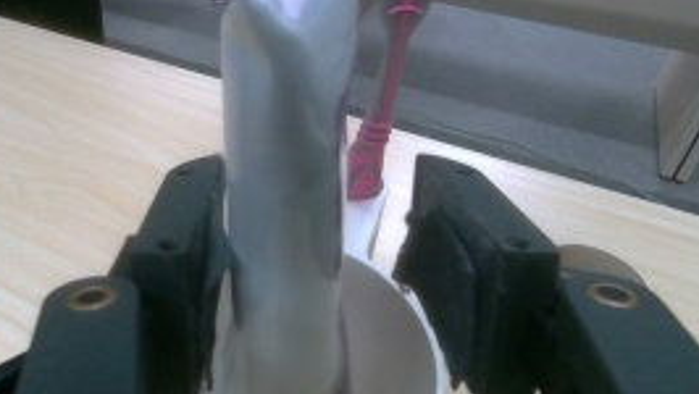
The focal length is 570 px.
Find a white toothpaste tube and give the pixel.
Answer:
[290, 111]

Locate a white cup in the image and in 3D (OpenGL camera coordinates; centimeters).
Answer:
(369, 371), at (0.5, -4.9, -16.8)

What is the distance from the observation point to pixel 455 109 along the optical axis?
5.449 feet

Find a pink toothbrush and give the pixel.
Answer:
(392, 17)

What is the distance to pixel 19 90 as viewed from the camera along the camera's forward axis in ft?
1.252

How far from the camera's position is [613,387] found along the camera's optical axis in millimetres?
58

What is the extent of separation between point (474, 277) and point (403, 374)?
7.9 centimetres

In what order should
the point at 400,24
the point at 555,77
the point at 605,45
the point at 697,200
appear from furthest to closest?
1. the point at 605,45
2. the point at 555,77
3. the point at 697,200
4. the point at 400,24

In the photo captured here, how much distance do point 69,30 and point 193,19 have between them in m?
0.774

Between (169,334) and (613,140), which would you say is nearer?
(169,334)

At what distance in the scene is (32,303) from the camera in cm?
24.7

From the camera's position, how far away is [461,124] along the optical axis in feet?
5.247

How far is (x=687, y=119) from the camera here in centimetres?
141.4

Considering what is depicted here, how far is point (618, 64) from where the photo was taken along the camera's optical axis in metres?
1.972

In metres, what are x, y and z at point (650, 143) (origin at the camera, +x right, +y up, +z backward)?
(0.778, 0.145, -1.611)

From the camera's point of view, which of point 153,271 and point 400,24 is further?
point 400,24

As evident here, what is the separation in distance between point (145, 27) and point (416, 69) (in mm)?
954

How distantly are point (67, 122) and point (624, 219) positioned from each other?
0.347 m

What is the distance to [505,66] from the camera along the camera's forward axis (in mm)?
1887

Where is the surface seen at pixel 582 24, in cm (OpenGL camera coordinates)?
(51.7, 39.0, -134.6)
